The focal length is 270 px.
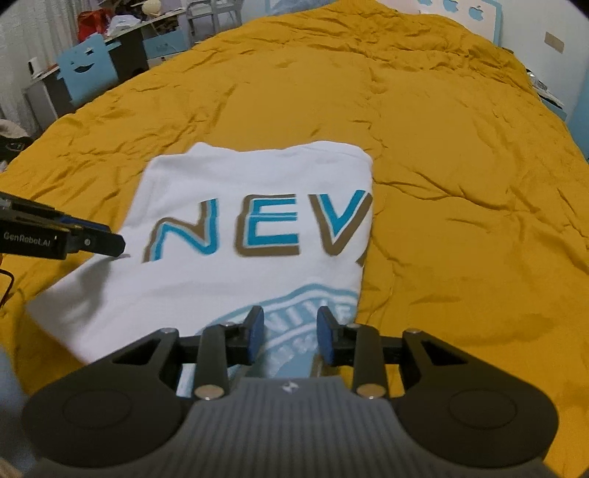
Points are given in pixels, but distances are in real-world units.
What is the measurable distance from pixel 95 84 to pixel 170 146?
1.746 m

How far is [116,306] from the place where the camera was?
190mm

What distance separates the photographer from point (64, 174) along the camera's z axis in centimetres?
39.0

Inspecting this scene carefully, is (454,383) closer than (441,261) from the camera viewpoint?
Yes

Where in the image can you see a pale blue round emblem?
(313, 305)

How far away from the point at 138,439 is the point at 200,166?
31.9 cm

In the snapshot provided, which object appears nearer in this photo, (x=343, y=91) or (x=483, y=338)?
(x=483, y=338)

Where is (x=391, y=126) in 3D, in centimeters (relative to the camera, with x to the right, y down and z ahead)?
(16.8, -20.6, 41.3)

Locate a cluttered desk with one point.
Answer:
(122, 40)

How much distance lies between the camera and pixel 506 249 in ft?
0.784

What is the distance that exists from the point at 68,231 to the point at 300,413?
23.1 cm

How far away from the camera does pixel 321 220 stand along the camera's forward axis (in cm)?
24.4

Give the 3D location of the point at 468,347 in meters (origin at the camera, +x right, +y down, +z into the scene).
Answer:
(0.138, 0.078, 0.174)

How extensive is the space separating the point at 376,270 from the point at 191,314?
15.8cm

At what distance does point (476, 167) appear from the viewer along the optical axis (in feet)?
1.100

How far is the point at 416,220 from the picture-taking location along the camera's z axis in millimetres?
276

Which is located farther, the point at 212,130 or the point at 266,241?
the point at 212,130

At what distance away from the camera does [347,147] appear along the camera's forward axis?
1.024ft

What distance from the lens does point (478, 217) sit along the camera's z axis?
27.6 centimetres
